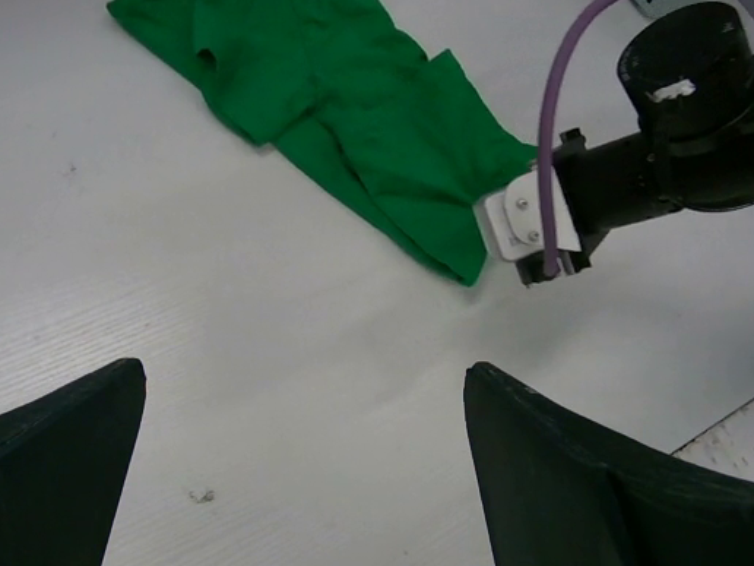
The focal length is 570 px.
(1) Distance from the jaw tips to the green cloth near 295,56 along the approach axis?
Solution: 16.5 inches
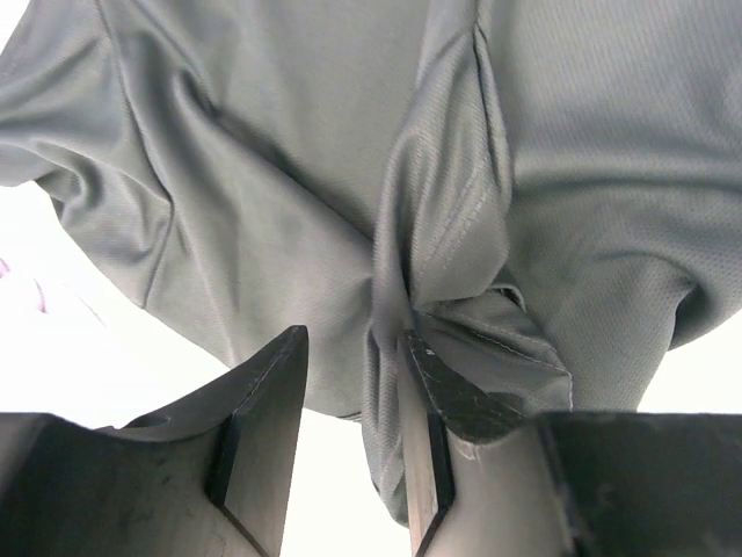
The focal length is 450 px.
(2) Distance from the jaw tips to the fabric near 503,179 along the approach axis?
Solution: 1.5 inches
